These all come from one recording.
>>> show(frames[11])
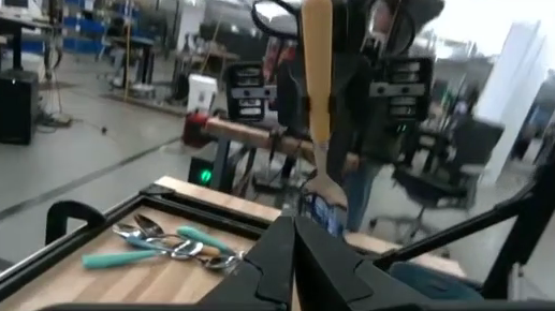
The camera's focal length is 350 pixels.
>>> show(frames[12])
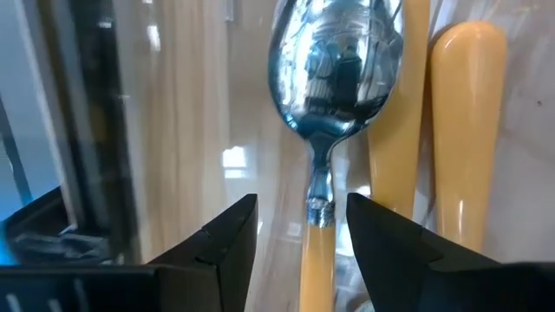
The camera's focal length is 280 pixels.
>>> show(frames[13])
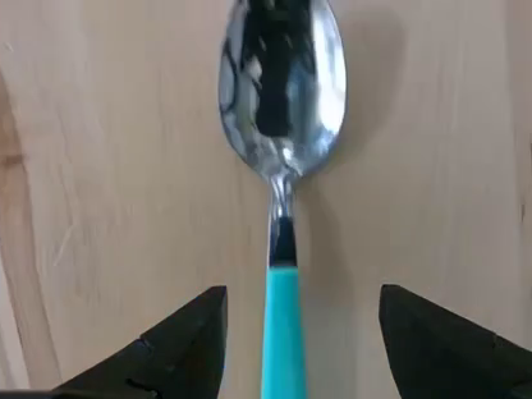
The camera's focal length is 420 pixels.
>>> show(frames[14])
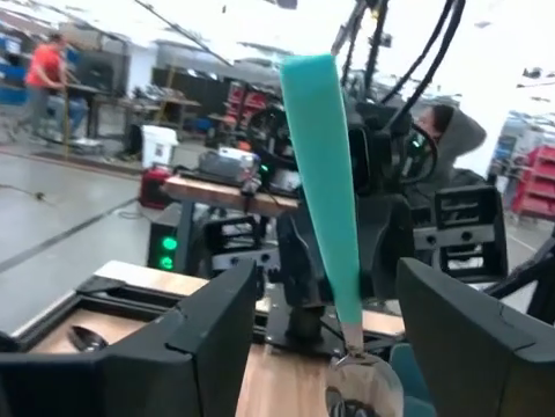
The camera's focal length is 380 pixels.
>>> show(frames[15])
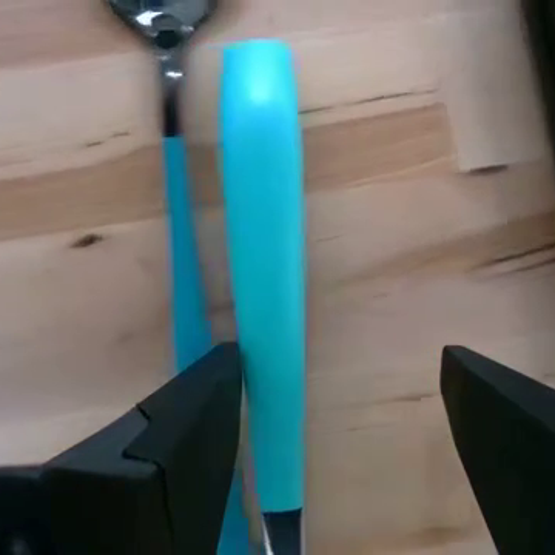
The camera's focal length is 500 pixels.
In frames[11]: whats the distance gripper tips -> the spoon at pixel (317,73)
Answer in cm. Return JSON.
{"result_cm": 15.4}
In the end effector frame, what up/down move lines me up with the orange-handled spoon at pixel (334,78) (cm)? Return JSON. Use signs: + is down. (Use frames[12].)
{"down_cm": -4.9}
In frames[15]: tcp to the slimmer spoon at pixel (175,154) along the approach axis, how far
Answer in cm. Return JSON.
{"result_cm": 3.3}
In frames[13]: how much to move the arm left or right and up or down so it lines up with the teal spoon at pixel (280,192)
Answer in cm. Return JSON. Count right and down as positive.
{"right_cm": -0.7, "down_cm": -2.2}
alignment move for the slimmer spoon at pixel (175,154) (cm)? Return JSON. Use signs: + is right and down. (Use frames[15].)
{"right_cm": -4.4, "down_cm": -4.0}
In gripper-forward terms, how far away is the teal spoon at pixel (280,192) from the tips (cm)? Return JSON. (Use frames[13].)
{"result_cm": 3.5}
